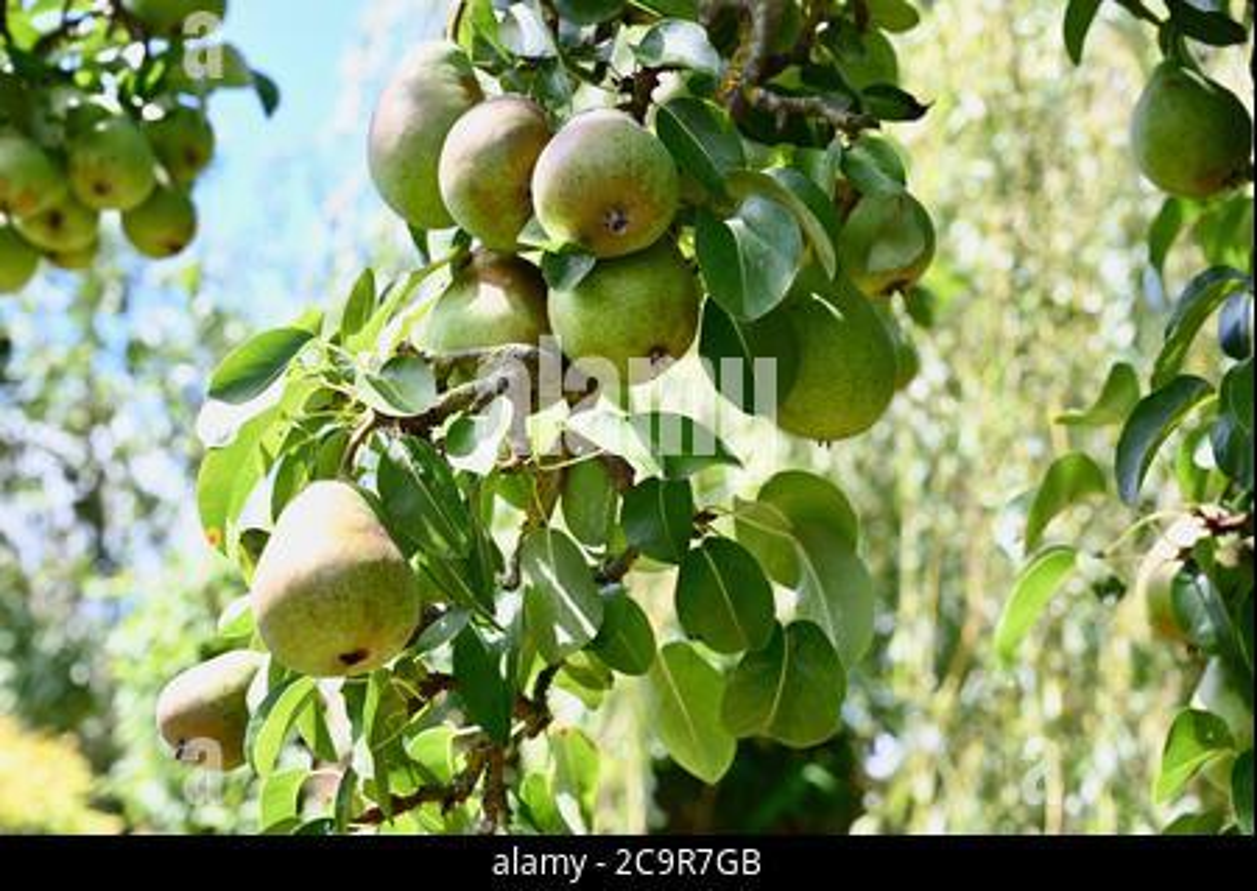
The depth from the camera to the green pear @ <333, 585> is 101.0 cm.
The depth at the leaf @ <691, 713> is 125.6 cm.
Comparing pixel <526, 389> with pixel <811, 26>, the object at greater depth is pixel <811, 26>.
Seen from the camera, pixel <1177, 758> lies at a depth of 130.0 cm.
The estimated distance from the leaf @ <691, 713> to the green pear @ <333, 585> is 28.5 cm.
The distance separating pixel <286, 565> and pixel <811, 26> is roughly 37.3 cm.
